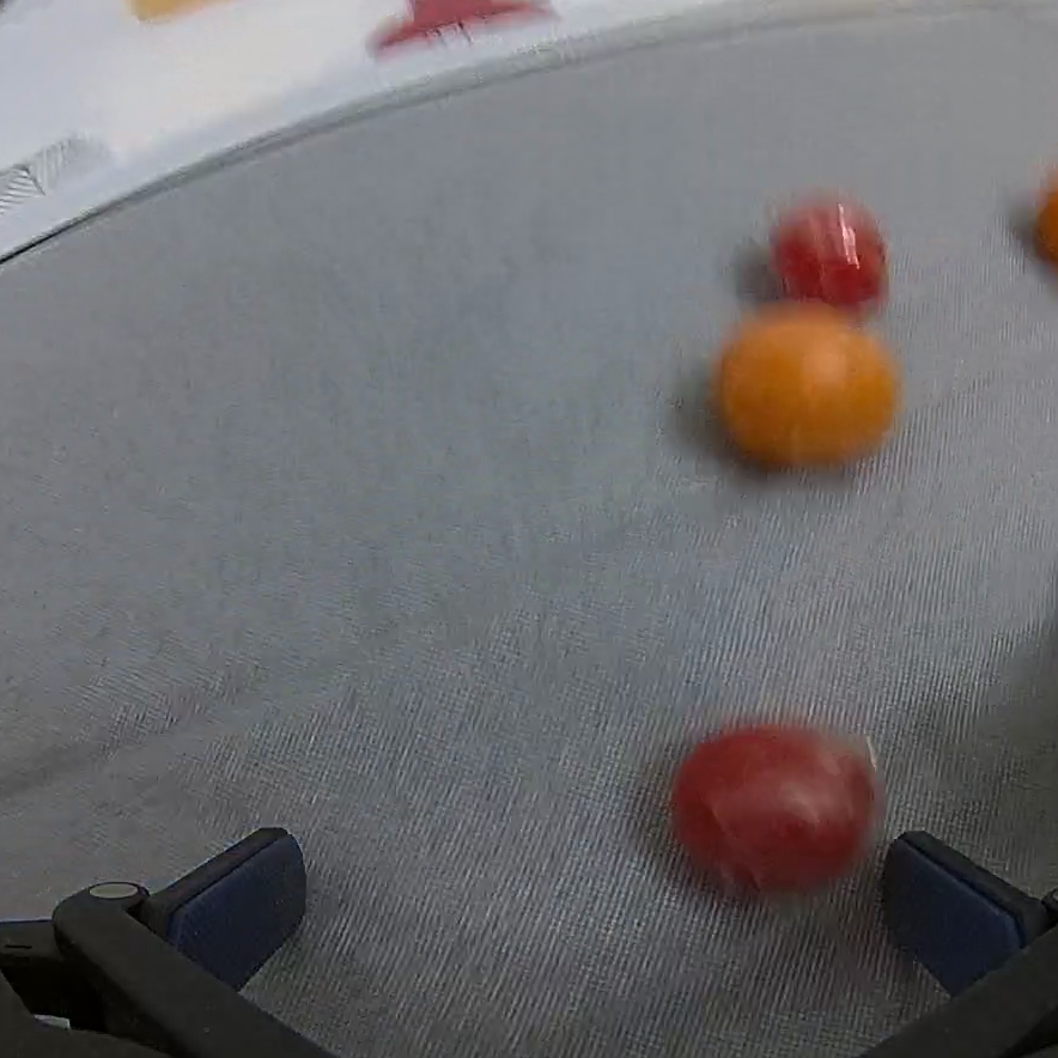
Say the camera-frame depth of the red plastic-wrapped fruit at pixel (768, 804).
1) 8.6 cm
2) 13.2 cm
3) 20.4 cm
2

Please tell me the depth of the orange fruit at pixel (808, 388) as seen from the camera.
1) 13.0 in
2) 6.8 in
2

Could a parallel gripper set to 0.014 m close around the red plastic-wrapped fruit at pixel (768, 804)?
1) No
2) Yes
1

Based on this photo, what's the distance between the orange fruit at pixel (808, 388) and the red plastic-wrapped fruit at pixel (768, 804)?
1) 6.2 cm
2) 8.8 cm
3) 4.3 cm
2

